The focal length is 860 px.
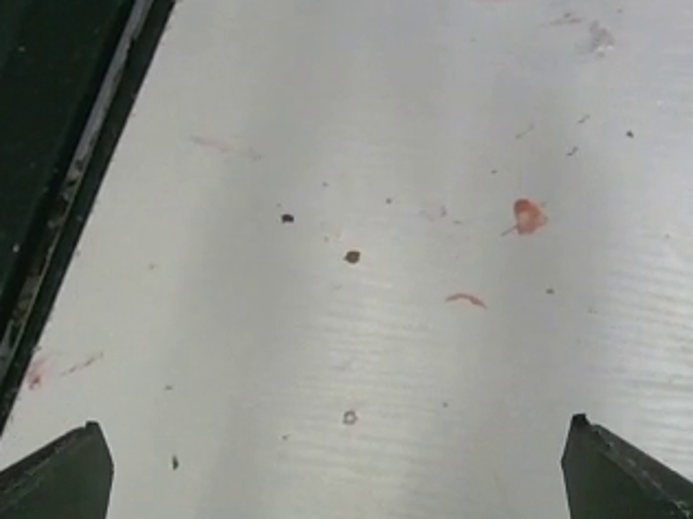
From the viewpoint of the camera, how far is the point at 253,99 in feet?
1.079

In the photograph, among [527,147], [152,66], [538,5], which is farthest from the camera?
[152,66]

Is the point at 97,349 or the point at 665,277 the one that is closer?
the point at 665,277

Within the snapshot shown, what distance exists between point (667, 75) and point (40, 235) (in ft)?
0.760

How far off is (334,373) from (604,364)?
0.082 m

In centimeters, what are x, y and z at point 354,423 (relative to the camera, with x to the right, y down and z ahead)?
(0.2, 5.0, 25.9)

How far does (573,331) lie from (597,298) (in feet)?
0.043

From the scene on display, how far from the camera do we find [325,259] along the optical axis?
0.289 metres

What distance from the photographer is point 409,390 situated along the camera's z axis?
0.260 m

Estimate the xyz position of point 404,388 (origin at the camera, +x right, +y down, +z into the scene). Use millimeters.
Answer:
(18, 40, 261)

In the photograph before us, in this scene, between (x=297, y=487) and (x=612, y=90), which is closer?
(x=297, y=487)

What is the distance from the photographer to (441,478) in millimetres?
245

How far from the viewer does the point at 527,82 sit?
303 mm

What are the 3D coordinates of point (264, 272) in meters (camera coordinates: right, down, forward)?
(-0.027, 0.005, 0.292)

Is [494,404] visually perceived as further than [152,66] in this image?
No

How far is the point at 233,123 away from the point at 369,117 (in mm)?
52

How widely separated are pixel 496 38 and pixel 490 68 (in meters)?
0.014

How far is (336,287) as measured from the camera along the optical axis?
0.282 m

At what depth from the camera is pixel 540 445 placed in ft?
0.796

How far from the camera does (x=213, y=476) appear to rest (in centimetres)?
26.2

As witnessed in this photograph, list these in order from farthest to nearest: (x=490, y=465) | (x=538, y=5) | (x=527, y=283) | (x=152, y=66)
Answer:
(x=152, y=66) > (x=538, y=5) > (x=527, y=283) > (x=490, y=465)

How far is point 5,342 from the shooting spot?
0.308 m

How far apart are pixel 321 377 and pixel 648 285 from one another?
0.104m
